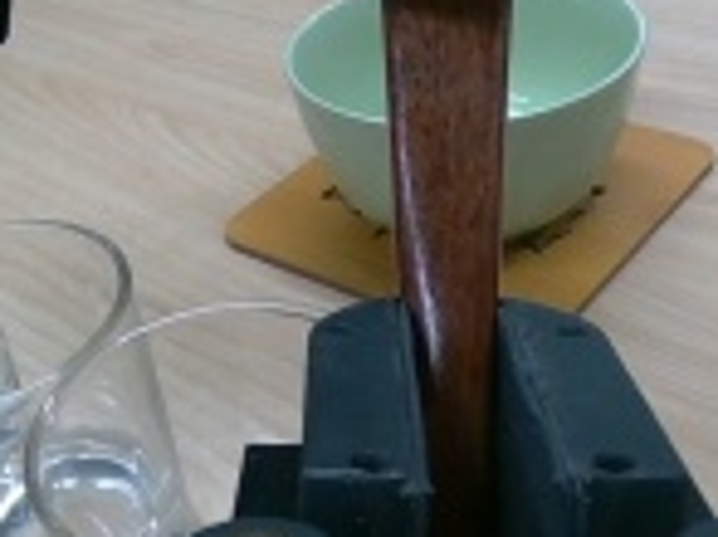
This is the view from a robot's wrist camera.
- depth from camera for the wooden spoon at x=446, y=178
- 9.0 centimetres
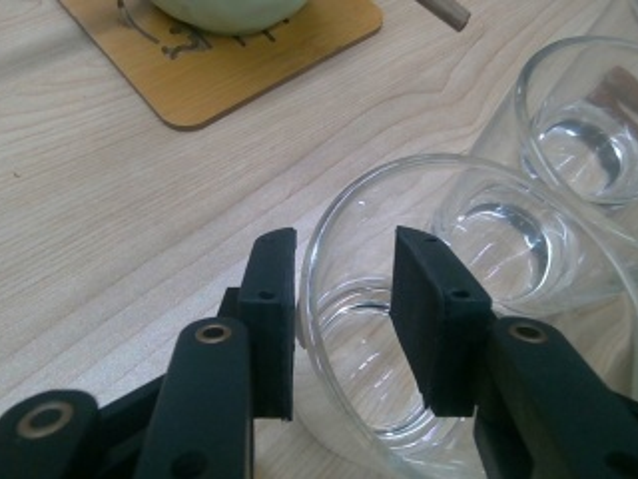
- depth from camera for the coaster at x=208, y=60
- 20.9 centimetres
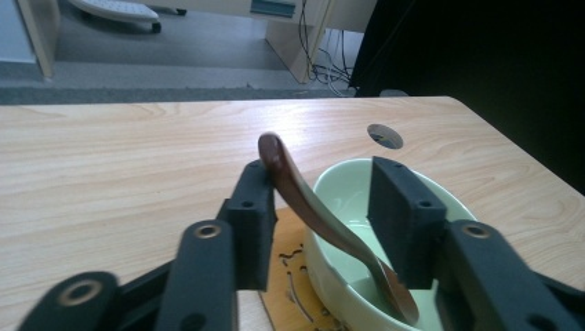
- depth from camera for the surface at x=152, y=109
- 29.7 centimetres
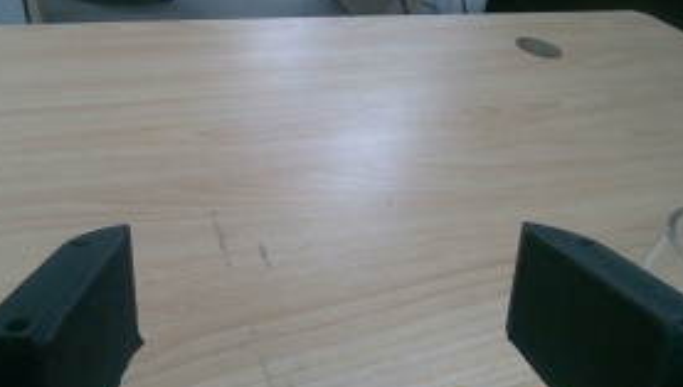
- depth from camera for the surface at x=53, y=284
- 7.1 centimetres
